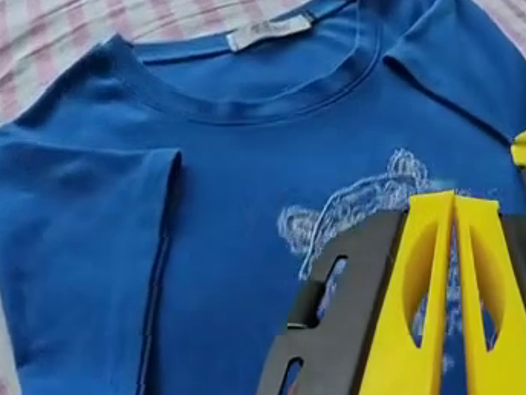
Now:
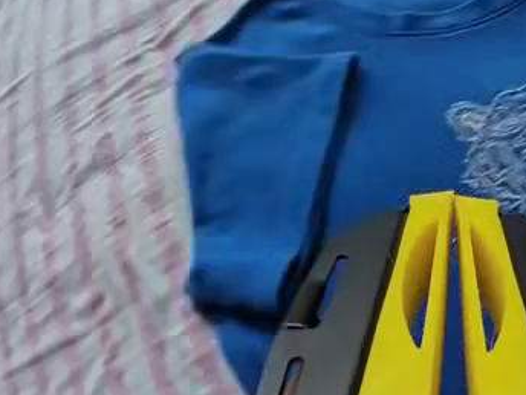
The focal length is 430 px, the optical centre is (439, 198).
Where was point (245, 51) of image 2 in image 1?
[57, 140]
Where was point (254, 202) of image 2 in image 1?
[80, 334]
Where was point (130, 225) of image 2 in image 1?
out of view
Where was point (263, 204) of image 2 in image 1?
[90, 336]
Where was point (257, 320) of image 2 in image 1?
out of view
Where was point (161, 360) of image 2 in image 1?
out of view
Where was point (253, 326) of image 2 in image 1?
out of view
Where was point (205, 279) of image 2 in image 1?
out of view
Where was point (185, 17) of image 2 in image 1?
out of view
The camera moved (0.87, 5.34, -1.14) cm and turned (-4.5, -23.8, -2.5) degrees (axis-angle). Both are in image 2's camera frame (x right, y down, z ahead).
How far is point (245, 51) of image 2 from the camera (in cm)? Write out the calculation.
Match in image 1: (57, 140)
Lens distortion: too large to triangulate
Depth: about 33.5 cm
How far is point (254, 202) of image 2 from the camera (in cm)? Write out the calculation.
Match in image 1: (80, 334)
Lens distortion: too large to triangulate
Depth: about 28.8 cm
